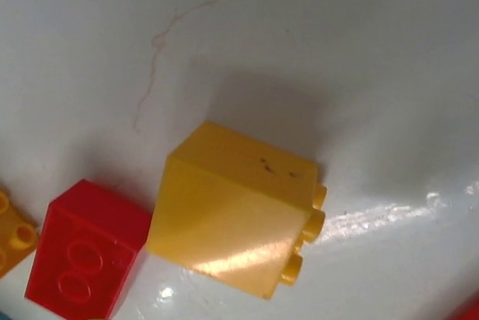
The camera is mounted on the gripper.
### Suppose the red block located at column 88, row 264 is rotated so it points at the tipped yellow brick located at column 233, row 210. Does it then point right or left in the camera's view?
right

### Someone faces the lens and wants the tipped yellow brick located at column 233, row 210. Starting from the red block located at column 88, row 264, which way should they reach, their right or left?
left

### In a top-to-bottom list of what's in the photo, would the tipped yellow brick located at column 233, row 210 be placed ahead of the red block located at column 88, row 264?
yes

